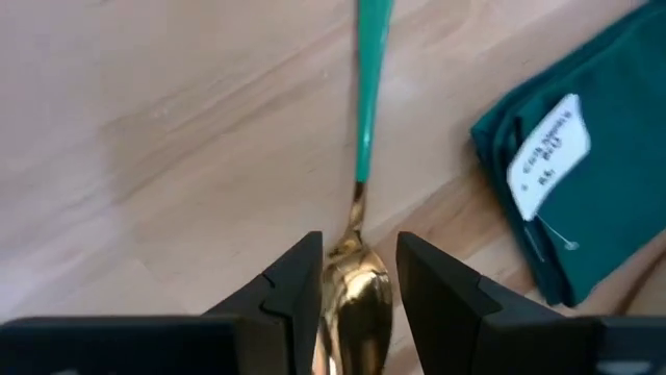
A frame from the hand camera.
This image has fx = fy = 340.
**Question:** In a Ken Burns effect going from the small white tag @ 554,150 to the green handle, does the view drift right or left?
(1) right (2) left
**Answer:** (2) left

**Question:** To reach the small white tag @ 554,150 starting at the green handle, which would be the wrong way to move in the image, right or left?
(1) right (2) left
**Answer:** (2) left

